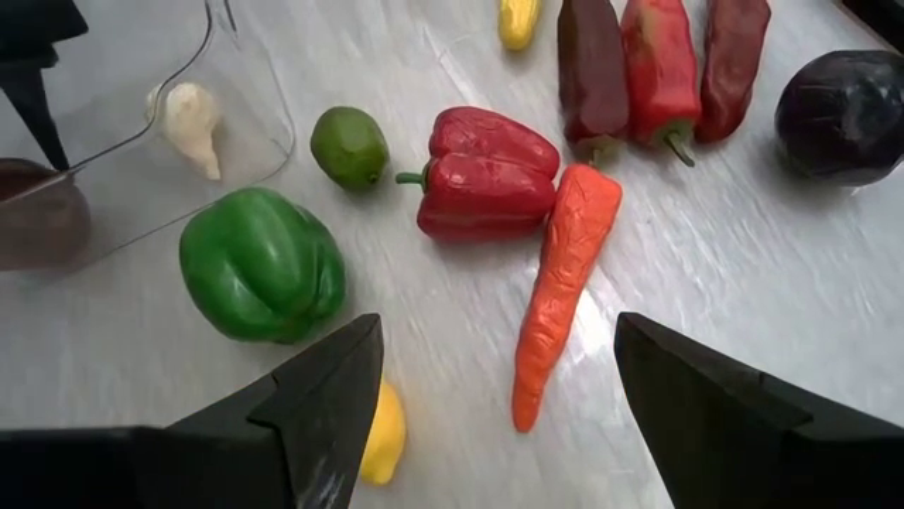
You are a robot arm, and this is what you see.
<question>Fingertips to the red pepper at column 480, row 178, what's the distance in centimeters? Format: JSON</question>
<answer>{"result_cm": 13.7}</answer>
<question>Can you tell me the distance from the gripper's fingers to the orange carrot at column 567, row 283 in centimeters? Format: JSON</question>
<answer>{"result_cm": 13.8}</answer>
